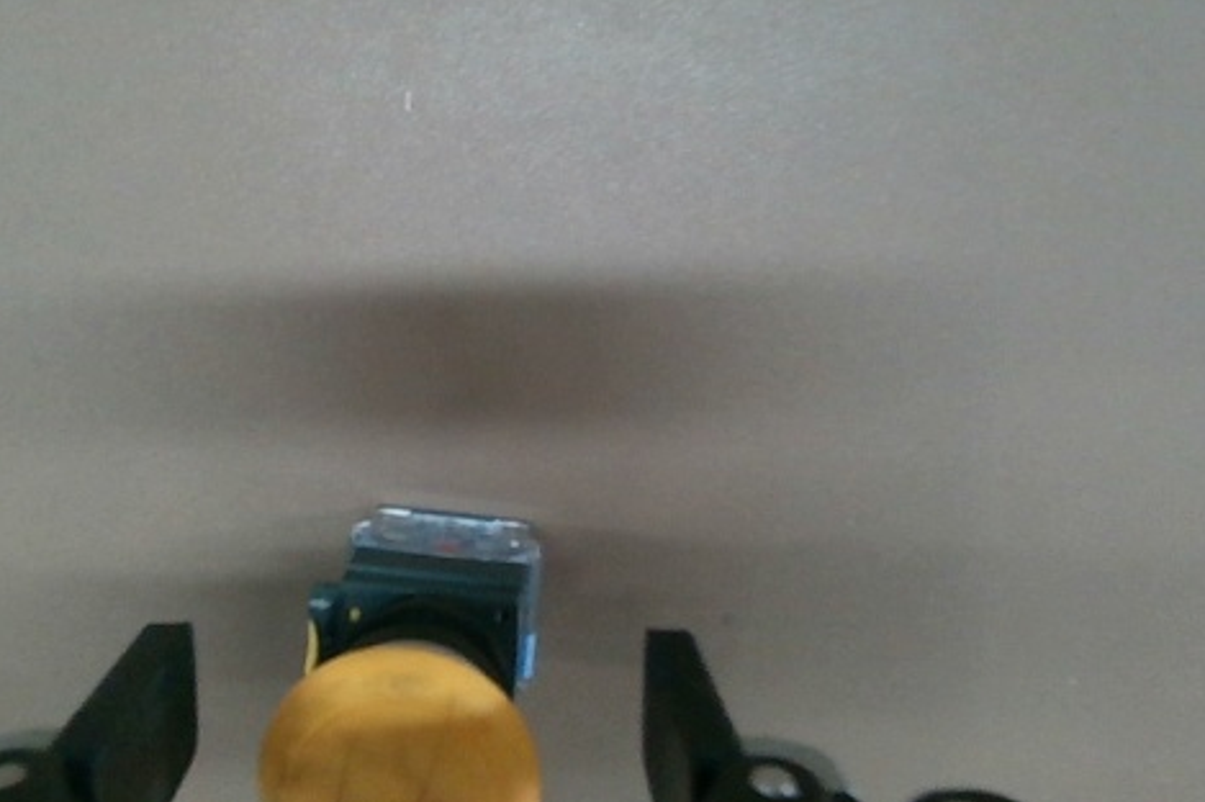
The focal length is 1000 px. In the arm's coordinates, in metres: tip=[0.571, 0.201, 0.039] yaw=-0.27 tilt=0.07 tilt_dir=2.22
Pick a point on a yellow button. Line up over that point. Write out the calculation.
Yellow button: at (399, 775)
Going straight down, the gripper lands at: (426, 671)
Offset right in the picture ≈ 0.000 m
Offset up in the picture ≈ -0.001 m
Picture right, in the arm's axes = (cos(yaw), sin(yaw)) = (cos(-0.27), sin(-0.27)) = (0.964, -0.267)
Picture up, in the arm's axes = (-sin(yaw), cos(yaw)) = (0.267, 0.964)
Move = offset right * picture right + offset up * picture up = 0.000 * (0.964, -0.267) + (-0.001) * (0.267, 0.964) = (0.000, -0.001) m
Goal = tip + move = (0.571, 0.201) + (0.000, -0.001) = (0.571, 0.200) m
Length of the move = sqrt(0.000^2 + (-0.001)^2) = 0.001 m
Already lined up (within 0.02 m)? 0.001 < 0.02, so yes
